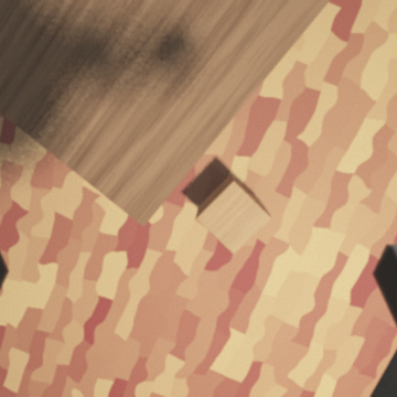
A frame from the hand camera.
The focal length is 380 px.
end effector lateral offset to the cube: right: 27 mm
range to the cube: 247 mm
